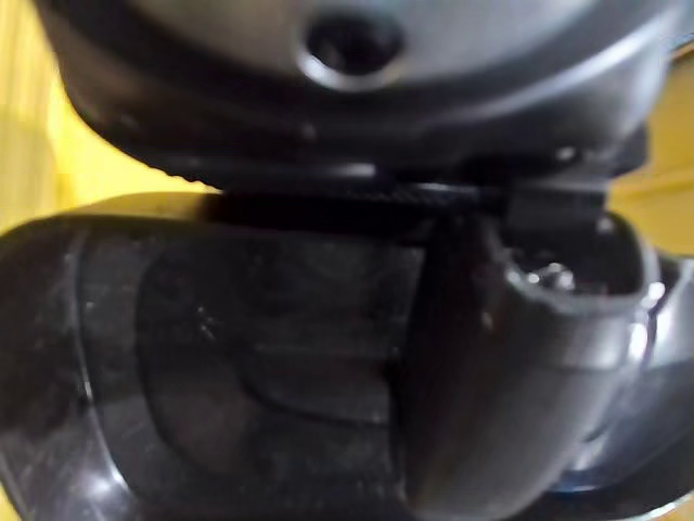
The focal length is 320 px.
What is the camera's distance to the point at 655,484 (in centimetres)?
15.6

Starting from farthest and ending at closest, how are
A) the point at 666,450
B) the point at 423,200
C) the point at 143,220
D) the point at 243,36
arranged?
1. the point at 666,450
2. the point at 143,220
3. the point at 423,200
4. the point at 243,36

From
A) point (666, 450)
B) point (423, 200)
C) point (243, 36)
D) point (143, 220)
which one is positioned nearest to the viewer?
point (243, 36)

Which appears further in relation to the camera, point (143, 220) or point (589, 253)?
point (143, 220)

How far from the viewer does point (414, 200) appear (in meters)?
0.063

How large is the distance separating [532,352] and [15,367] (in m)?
0.167

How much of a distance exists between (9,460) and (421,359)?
0.144 m

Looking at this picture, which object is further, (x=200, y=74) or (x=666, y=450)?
(x=666, y=450)

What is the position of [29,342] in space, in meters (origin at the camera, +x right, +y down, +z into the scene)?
(-0.124, 0.024, 0.119)

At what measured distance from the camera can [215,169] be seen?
53 mm

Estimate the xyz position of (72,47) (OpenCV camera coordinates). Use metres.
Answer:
(-0.037, -0.029, 0.040)

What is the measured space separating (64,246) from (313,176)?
12.6 centimetres

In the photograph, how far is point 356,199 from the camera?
0.067 m

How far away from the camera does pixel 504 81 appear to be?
46 millimetres

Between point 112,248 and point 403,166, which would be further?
point 112,248

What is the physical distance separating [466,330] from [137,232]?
0.358 ft

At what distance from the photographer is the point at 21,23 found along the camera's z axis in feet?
0.472

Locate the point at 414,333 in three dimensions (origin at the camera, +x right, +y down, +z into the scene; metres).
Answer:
(0.012, 0.012, 0.069)

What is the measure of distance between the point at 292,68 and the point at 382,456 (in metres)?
0.125

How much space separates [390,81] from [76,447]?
169 millimetres

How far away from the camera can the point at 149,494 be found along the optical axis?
0.133 metres

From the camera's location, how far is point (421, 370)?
63mm

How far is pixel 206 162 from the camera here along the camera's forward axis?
0.170 ft
